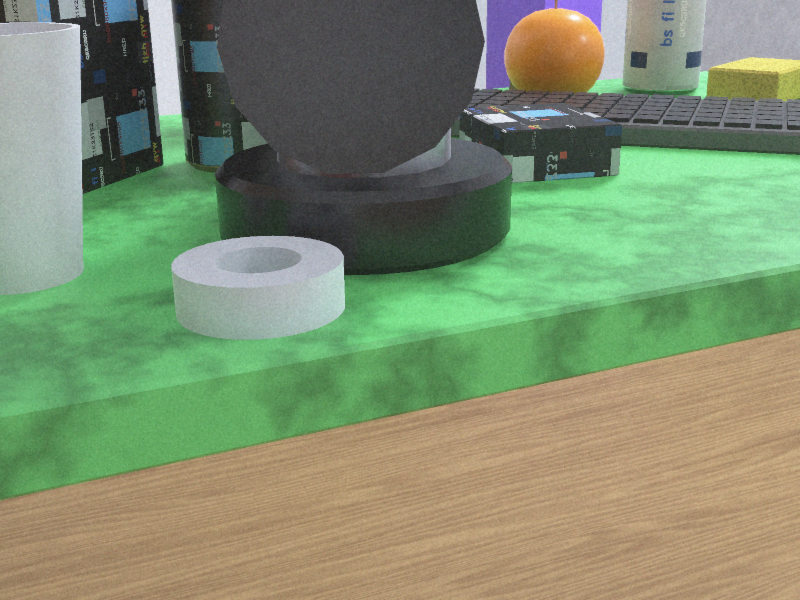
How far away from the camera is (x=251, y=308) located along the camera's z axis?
0.34m

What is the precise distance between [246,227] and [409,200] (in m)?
0.07

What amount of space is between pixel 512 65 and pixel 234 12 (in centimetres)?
45.6

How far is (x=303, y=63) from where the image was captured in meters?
0.38

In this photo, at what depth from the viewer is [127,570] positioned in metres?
1.65

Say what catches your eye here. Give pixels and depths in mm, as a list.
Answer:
- sponge (755, 79): 743 mm

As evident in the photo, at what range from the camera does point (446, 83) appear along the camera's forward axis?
383mm

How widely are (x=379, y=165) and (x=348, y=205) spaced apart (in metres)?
0.02

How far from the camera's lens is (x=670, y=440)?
204.5 centimetres

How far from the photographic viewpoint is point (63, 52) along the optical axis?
1.210 ft

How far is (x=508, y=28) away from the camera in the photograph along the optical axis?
317.0cm

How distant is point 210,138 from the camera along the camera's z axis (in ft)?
1.90

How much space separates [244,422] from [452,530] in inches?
58.09

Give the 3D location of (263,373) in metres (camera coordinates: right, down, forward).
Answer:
(-0.044, 0.024, 0.320)

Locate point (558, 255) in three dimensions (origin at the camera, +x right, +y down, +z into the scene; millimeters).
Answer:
(68, -19, 424)

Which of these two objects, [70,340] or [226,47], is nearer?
[70,340]

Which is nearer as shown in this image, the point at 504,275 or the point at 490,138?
the point at 504,275

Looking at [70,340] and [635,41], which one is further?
[635,41]
